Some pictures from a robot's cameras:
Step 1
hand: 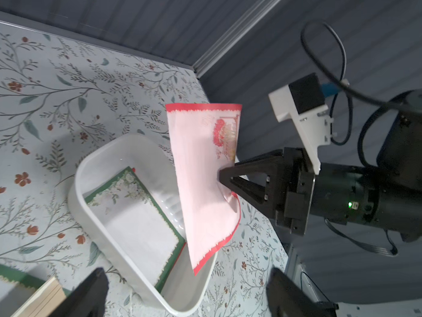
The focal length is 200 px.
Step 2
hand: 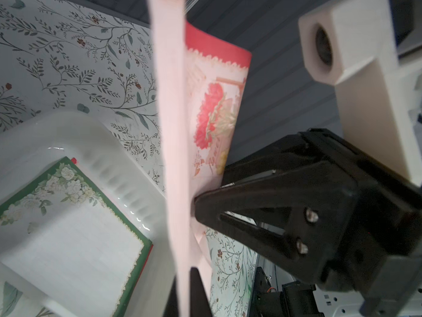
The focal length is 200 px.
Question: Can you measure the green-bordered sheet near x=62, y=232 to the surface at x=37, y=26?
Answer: 28.9 cm

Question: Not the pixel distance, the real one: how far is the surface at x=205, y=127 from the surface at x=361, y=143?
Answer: 8.6 cm

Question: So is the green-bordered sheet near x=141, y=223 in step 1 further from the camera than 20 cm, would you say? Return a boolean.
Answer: true

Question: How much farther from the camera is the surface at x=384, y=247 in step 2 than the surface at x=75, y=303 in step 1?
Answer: 2.9 cm

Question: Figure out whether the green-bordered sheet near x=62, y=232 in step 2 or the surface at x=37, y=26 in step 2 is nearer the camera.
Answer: the green-bordered sheet near x=62, y=232 in step 2

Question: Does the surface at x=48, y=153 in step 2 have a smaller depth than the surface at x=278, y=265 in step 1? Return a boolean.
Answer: true

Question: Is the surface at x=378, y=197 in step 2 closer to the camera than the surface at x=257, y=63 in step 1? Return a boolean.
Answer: true

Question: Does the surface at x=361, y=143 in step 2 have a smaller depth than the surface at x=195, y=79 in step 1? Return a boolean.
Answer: true

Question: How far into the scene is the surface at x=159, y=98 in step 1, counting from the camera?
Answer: 51.6 cm

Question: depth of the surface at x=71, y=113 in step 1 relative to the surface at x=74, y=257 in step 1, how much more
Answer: 7.2 cm

